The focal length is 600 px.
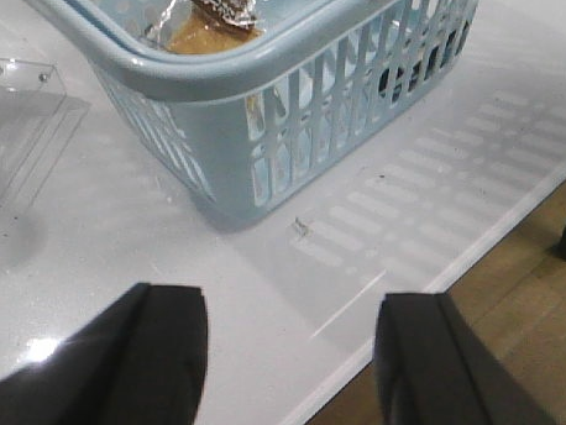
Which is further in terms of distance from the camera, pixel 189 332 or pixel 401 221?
pixel 401 221

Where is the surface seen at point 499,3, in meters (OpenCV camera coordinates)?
(0.203, -0.196, 0.559)

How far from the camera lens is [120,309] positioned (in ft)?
0.345

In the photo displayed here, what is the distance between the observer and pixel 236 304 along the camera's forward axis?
16.19 inches

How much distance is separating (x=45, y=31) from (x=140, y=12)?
0.170 m

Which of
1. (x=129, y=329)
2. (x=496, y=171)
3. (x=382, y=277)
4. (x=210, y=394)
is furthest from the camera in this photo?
(x=496, y=171)

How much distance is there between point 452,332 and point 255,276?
326mm

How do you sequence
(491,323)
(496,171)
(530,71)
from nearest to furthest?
(496,171) → (530,71) → (491,323)

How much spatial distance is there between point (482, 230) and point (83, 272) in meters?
0.283

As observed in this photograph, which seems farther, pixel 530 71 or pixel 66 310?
pixel 530 71

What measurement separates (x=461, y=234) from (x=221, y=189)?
0.563 feet

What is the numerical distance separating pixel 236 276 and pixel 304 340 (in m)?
0.067

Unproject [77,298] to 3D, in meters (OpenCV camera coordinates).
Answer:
(-0.141, 0.059, 0.423)

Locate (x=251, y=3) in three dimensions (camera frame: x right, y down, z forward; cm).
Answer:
(-2.8, -18.8, 53.8)

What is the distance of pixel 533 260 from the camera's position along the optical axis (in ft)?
3.964

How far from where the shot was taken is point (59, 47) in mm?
571

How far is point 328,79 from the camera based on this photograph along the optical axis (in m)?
0.390

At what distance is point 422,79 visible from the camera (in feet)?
1.535

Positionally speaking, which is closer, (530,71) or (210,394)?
(210,394)

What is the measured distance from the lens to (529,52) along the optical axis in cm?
52.1

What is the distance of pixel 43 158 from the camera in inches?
19.53

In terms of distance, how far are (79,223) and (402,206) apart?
24.0 cm

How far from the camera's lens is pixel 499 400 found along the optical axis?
82 millimetres
